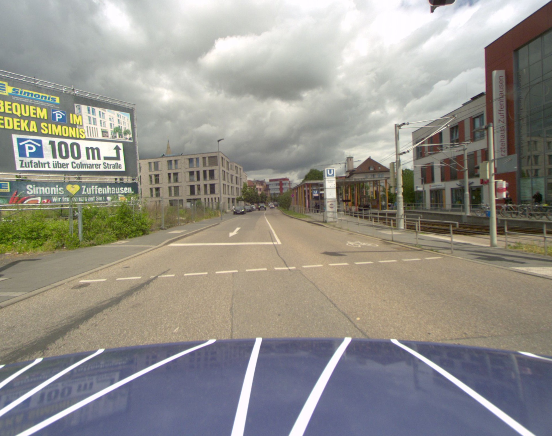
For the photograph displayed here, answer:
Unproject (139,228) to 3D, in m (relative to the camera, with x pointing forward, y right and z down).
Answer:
(12.46, -6.72, 0.51)

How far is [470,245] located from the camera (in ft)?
36.8

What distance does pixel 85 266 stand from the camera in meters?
7.15

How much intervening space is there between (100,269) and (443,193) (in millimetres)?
41111

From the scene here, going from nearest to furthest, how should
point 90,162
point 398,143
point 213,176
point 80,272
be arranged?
point 80,272 < point 90,162 < point 398,143 < point 213,176

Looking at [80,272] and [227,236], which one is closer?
[80,272]

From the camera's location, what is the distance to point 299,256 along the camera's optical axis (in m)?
8.96

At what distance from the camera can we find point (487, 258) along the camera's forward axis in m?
8.36

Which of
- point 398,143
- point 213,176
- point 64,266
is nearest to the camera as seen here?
point 64,266

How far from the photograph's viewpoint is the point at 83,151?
1256 centimetres

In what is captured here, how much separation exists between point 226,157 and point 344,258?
62385 mm

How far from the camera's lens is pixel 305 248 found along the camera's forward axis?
10558 mm

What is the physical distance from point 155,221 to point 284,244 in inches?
367

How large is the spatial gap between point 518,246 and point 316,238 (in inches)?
302

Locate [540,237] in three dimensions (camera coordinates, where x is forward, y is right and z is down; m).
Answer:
(14.11, 13.11, 0.94)

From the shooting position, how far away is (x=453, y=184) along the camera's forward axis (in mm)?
34857

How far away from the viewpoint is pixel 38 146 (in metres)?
11.2

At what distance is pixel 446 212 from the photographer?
30157mm

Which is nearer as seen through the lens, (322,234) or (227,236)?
(227,236)

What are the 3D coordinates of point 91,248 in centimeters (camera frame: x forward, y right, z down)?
(960, -703, 114)

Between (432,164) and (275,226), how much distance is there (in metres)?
30.2

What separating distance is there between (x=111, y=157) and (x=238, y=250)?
966cm

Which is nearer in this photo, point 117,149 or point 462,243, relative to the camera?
point 462,243
